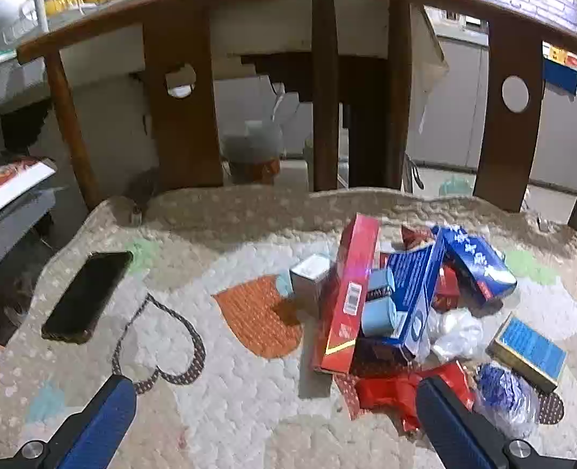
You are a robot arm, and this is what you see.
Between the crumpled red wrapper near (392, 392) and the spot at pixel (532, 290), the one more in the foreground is the crumpled red wrapper near (392, 392).
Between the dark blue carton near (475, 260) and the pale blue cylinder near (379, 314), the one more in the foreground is the pale blue cylinder.
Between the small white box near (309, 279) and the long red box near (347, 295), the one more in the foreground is the long red box.
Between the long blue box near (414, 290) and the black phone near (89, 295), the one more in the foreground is the long blue box.
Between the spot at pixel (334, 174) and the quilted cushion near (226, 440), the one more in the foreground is the quilted cushion near (226, 440).
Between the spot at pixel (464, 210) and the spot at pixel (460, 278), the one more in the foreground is the spot at pixel (460, 278).
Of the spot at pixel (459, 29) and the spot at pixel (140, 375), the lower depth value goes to the spot at pixel (140, 375).
